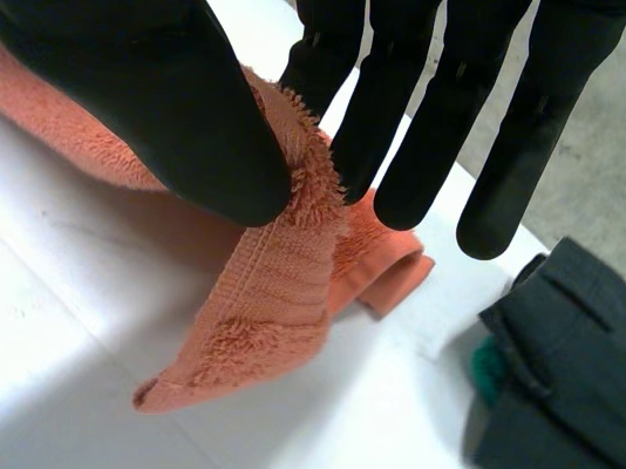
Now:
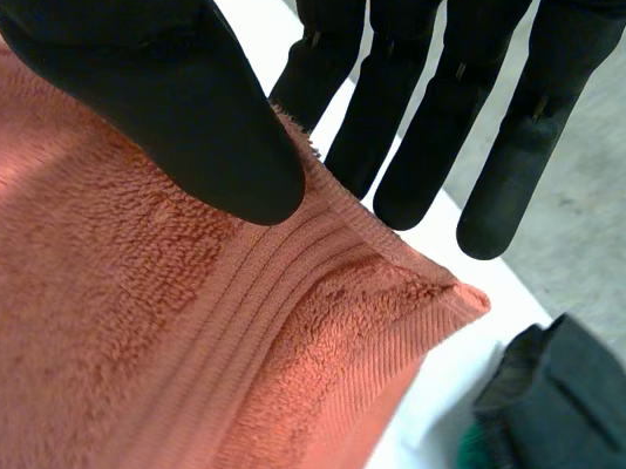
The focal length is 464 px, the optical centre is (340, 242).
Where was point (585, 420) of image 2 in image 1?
[578, 308]
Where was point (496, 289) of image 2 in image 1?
hidden
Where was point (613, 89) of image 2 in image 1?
hidden
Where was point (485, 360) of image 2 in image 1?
[498, 291]
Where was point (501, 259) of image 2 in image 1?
hidden
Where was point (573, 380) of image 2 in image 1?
[567, 280]
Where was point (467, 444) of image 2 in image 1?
[479, 351]
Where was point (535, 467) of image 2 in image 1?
[533, 345]
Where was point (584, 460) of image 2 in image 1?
[576, 336]
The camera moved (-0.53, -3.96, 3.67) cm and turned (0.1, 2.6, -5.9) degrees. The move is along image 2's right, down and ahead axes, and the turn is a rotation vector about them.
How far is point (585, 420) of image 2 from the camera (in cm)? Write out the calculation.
In image 1: (578, 308)
Lens distortion: small
Corrected for the turn = (578, 308) rotated by (-0.1, -2.6, 5.9) degrees = (544, 330)
Disparity in y = 330 - 420 = -90 px
Pixels from centre = 330 - 242 = 88 px
Depth = (focal length * move down - pixels from centre * move ahead) / disparity = (464 * (-3.96) - 88 * 3.67) / (-90) = (-1837.44 - 322.96) / (-90) = -2160.4 / (-90) = 24.0 cm
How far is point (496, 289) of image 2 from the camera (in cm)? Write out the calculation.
In image 1: hidden, so can't triangulate
Depth: about 52.5 cm
